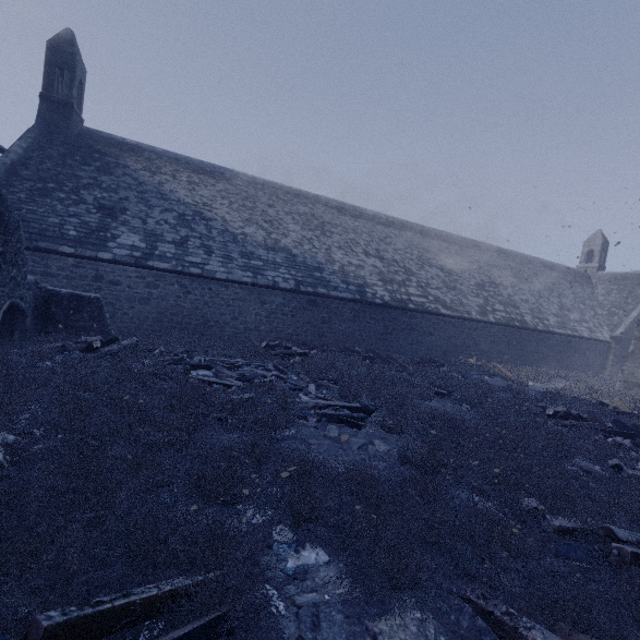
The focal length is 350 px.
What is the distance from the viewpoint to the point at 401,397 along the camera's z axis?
9235 millimetres

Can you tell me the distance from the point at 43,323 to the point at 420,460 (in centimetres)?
1085

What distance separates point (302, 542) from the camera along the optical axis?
12.0ft

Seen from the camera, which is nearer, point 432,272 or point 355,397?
point 355,397

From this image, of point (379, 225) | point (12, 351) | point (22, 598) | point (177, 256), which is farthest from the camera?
point (379, 225)

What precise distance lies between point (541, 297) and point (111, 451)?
92.0 ft

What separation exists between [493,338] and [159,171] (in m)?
20.2

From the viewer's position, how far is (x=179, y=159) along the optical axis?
18.7 metres

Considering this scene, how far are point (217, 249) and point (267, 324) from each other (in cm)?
389

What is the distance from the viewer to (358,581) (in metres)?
2.95

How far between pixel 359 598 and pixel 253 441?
231 centimetres

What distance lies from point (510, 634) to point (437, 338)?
55.7 ft

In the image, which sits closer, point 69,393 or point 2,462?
point 2,462

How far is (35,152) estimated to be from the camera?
1476 centimetres

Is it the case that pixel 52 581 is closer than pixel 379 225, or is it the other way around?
pixel 52 581

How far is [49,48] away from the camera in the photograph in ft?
52.1

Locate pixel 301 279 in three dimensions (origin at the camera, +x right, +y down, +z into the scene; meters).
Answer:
(-0.84, -1.84, 15.97)

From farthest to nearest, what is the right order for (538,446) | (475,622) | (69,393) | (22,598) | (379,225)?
(379,225), (538,446), (69,393), (475,622), (22,598)

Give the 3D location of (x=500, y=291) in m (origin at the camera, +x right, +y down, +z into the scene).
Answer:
(12.08, -1.88, 23.15)

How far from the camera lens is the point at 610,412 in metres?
11.3

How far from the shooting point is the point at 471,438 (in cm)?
672

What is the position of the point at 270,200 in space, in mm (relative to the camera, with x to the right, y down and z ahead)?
(-2747, -6729, 19703)

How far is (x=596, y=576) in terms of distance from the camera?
3.44 metres
